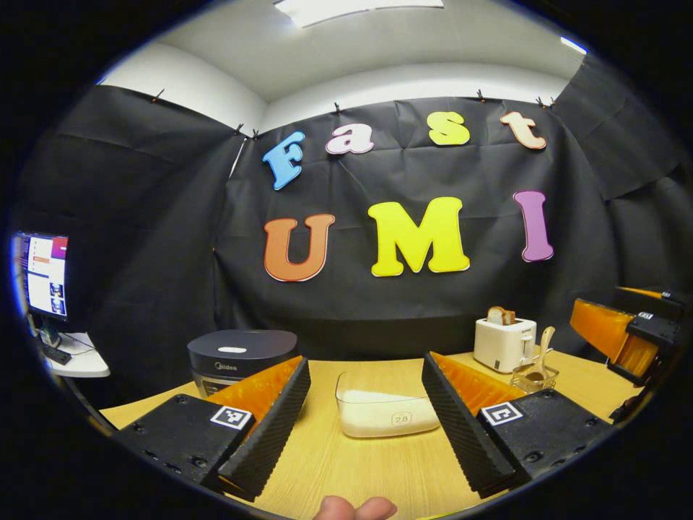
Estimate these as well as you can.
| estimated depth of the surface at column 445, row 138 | 73.5 centimeters |
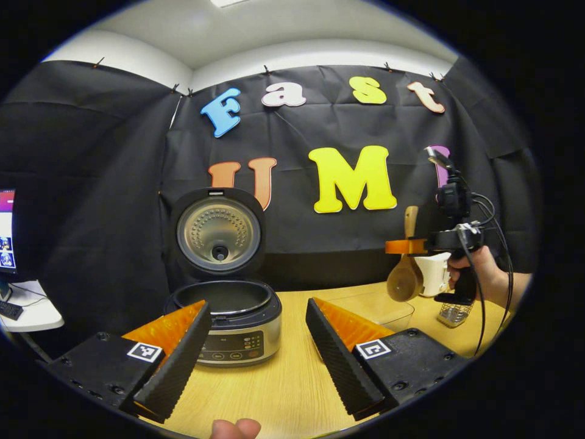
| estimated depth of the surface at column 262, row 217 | 42.0 centimeters |
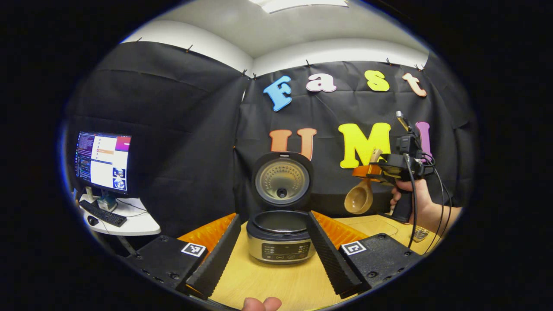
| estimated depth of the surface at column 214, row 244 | 7.8 centimeters |
